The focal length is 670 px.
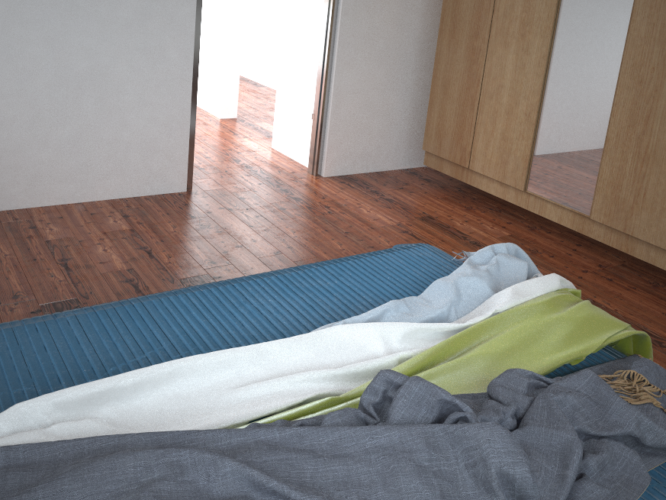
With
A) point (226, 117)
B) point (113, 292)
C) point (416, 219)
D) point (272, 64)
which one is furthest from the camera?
point (272, 64)

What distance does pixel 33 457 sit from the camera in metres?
1.29

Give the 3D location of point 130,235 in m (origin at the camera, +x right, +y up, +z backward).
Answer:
(-0.96, 0.07, -3.22)

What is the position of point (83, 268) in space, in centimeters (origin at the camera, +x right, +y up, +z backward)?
(-104, -7, -287)

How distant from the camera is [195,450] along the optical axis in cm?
127

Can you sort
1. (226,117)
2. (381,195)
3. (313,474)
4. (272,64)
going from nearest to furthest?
(313,474) < (381,195) < (226,117) < (272,64)

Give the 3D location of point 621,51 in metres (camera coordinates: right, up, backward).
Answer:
(1.41, 0.96, -3.09)

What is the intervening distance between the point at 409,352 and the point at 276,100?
329cm

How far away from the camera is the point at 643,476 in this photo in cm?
145

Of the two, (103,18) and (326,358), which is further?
(103,18)

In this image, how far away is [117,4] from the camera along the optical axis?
126 inches

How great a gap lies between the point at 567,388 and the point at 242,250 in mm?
1880

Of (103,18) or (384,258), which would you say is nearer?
(384,258)

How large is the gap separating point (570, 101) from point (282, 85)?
2083 millimetres

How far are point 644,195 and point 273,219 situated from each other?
1861mm

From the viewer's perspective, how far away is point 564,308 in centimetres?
209

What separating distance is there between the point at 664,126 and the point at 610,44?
49 centimetres

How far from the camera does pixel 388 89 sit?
4375 millimetres

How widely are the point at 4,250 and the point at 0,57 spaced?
90 cm

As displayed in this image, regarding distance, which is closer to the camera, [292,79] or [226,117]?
[292,79]

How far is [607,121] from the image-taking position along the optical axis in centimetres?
323

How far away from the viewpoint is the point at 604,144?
327 centimetres

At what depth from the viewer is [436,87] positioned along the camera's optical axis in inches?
164
